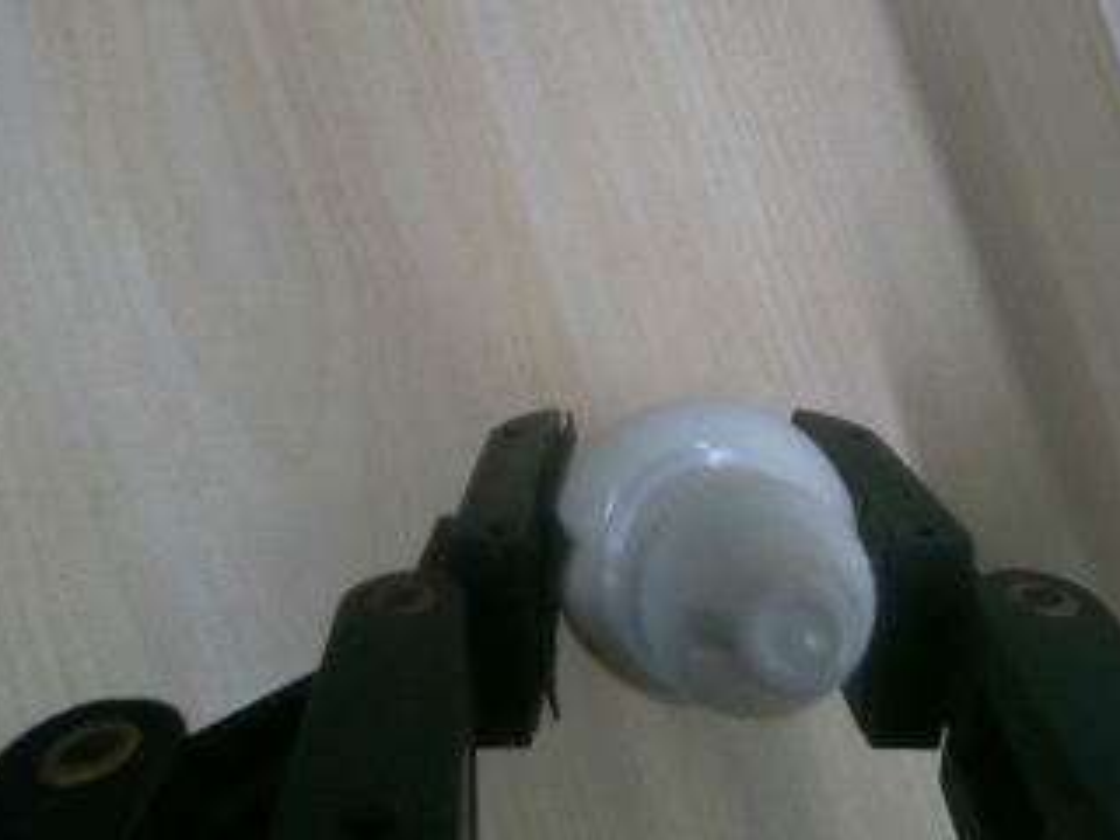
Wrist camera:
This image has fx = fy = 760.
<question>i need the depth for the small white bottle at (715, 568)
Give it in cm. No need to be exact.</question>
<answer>7</answer>
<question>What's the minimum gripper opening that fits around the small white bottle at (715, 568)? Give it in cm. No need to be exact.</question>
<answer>3</answer>
